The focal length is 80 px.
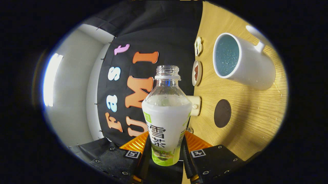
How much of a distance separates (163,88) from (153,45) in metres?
0.934

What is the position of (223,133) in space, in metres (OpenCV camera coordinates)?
(0.148, 0.114, 0.161)

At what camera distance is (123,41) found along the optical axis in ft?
2.881

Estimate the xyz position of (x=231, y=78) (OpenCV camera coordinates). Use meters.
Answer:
(0.063, -0.019, 0.061)

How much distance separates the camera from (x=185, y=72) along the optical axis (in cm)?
70.3

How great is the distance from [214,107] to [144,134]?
245mm

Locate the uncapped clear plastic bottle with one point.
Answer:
(166,115)

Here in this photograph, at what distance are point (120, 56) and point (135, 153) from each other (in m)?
1.183

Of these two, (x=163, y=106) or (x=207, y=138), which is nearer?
(x=163, y=106)

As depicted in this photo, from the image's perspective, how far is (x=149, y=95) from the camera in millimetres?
91

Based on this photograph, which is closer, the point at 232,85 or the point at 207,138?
the point at 232,85

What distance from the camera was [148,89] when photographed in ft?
2.476

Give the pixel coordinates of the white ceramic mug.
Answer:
(243, 61)

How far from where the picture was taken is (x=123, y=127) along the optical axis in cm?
84.6

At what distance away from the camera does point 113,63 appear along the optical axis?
895 millimetres

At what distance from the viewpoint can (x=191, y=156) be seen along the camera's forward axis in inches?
2.37

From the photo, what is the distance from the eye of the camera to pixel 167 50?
0.735 meters

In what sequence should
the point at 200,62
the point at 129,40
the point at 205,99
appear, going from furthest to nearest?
1. the point at 129,40
2. the point at 200,62
3. the point at 205,99

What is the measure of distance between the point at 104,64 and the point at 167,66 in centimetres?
141.9
